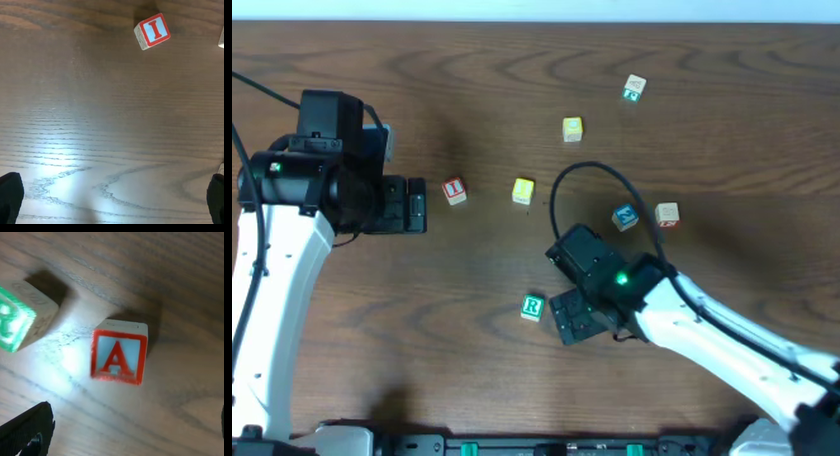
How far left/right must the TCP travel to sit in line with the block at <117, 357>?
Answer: left: 0.3 in
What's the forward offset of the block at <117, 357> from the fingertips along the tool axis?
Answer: 0.8 in
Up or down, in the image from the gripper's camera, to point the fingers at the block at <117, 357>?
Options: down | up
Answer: up
